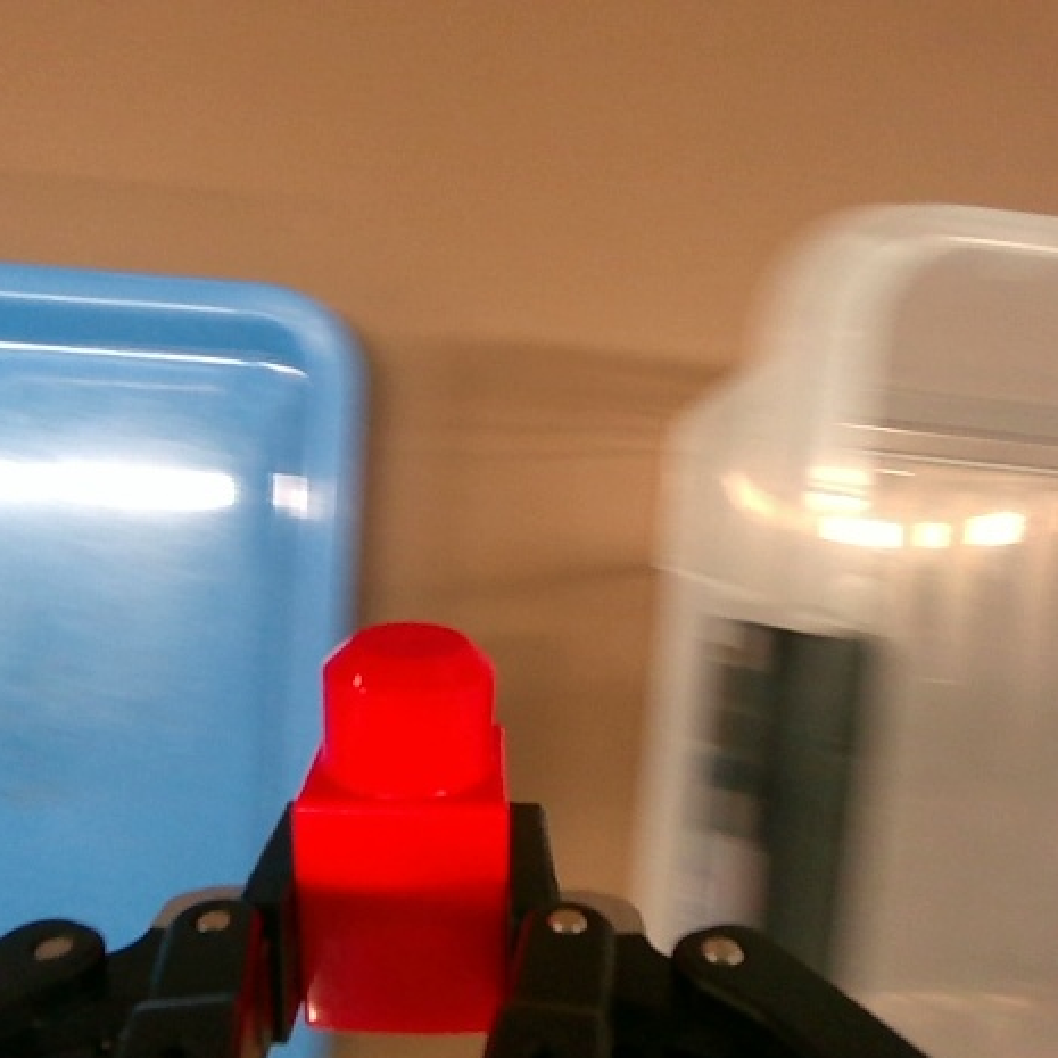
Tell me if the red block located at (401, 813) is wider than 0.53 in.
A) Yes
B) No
A

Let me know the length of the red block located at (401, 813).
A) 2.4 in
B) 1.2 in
A

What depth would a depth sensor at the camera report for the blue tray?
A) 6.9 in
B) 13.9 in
B

